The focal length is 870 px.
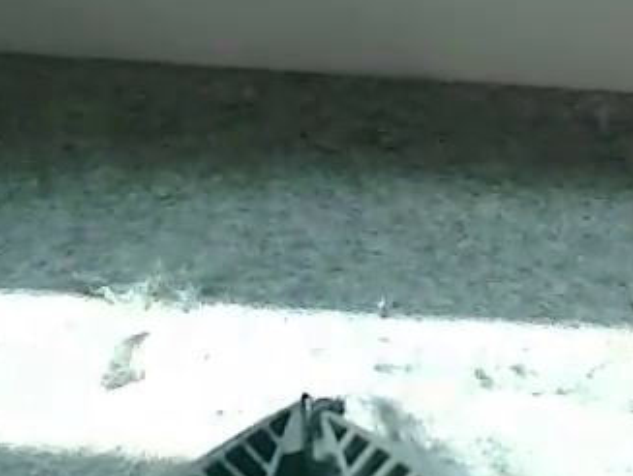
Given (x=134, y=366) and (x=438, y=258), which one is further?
(x=438, y=258)

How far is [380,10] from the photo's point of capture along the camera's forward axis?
44.4cm

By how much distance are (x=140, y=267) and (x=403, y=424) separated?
0.391ft

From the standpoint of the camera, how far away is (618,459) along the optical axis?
10.25 inches

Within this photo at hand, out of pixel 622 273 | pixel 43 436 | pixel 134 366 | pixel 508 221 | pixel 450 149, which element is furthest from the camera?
pixel 450 149

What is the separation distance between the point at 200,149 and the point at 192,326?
0.12m

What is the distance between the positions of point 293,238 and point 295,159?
0.195ft

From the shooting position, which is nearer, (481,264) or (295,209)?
(481,264)

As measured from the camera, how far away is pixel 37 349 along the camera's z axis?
29.3 centimetres

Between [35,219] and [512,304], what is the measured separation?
0.615ft

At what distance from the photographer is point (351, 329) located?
304 millimetres

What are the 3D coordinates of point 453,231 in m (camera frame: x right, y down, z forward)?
(0.056, -0.003, 0.353)

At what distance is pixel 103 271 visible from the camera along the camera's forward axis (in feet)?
1.07

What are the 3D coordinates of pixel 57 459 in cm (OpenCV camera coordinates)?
(-7.5, 6.5, 25.6)

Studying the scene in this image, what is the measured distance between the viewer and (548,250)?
1.129ft

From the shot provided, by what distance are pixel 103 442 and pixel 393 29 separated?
27.1cm

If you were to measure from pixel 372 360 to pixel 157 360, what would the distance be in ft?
0.23

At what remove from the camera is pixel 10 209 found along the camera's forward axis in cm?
35.6

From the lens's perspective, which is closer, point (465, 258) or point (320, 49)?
point (465, 258)

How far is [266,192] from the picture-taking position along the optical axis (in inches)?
14.63

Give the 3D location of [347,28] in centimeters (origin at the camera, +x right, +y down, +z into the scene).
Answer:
(1.6, -10.6, 45.0)

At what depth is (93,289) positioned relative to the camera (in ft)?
1.04

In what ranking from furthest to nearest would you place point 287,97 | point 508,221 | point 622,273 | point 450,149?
point 287,97
point 450,149
point 508,221
point 622,273
